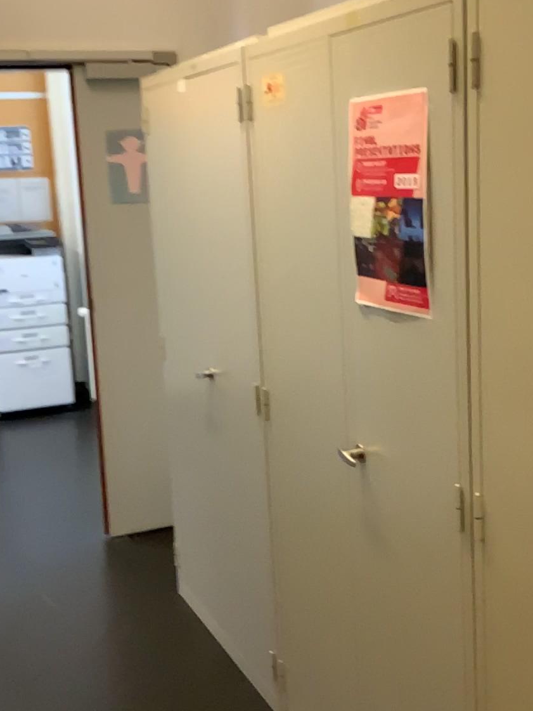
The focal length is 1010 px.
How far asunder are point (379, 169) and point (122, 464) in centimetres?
279

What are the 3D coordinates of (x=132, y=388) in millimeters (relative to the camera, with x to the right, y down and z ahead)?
(-592, 146, 4488)

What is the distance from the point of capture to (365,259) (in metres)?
2.15

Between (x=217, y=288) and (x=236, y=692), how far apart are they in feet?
4.06

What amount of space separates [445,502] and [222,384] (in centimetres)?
125

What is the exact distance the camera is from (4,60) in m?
3.92

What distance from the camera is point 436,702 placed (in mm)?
2081

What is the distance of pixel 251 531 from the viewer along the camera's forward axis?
9.93 ft

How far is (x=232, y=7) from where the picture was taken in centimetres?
423

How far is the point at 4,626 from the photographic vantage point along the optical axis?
12.0ft

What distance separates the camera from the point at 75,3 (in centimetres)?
405

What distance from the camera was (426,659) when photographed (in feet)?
6.85

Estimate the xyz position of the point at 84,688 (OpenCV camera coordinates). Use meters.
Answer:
(-0.57, 1.04, 3.20)

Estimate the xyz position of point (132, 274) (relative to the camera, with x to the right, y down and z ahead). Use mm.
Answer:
(-595, -360, 4508)

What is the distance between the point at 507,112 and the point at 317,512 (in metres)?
1.24

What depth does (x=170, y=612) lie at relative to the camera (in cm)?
375

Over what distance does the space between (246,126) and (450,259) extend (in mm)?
1058
